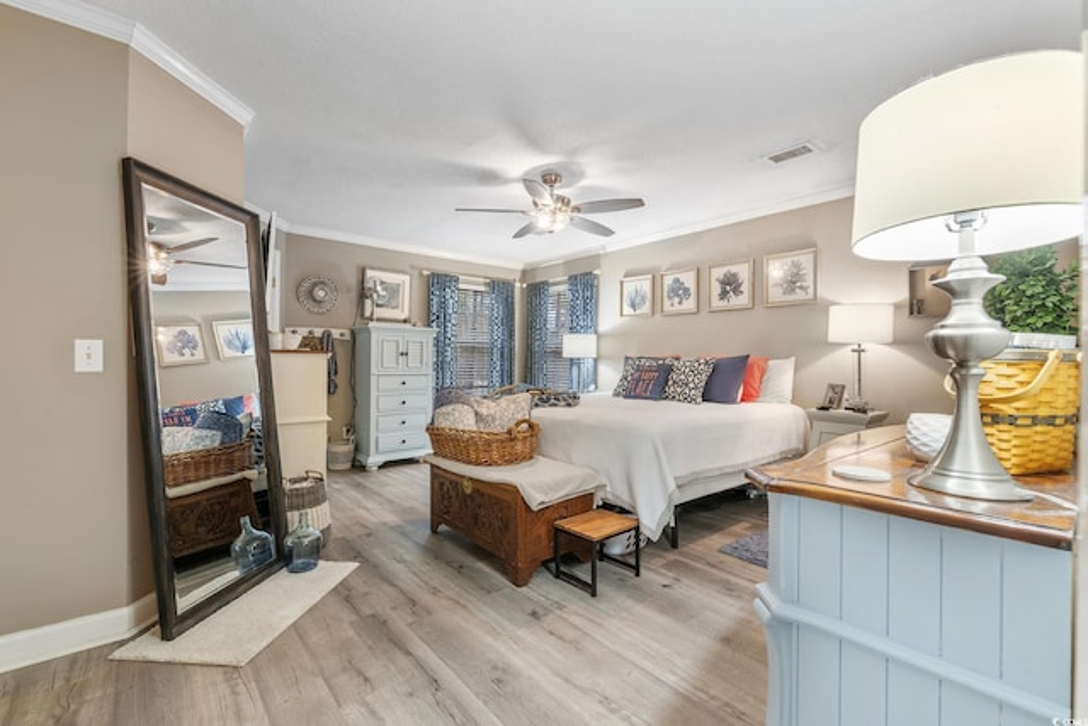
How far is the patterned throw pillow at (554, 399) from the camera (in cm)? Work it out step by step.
Opposite edges: (533, 398), (580, 398)
Real size ≈ 36.1 cm
Apparent size = 580 - 533 = 47 px
Focal length ≈ 470 px
Depth = focal length · real size / apparent size = 470 · 36.1 / 47 = 361.0 cm
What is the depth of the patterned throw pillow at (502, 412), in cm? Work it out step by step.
Opposite edges: (475, 417), (531, 409)
Real size ≈ 34.9 cm
Apparent size = √((531 - 475)² + (417 - 409)²) = 57 px
Depth = focal length · real size / apparent size = 470 · 34.9 / 57 = 287.8 cm
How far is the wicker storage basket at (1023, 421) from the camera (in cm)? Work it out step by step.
Opposite edges: (1029, 352), (1029, 475)
Real size ≈ 23.5 cm
Apparent size = 475 - 352 = 123 px
Depth = focal length · real size / apparent size = 470 · 23.5 / 123 = 89.8 cm
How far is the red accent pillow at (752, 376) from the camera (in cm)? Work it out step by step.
Opposite edges: (758, 355), (747, 403)
Real size ≈ 40.0 cm
Apparent size = √((758 - 747)² + (403 - 355)²) = 49 px
Depth = focal length · real size / apparent size = 470 · 40.0 / 49 = 383.7 cm
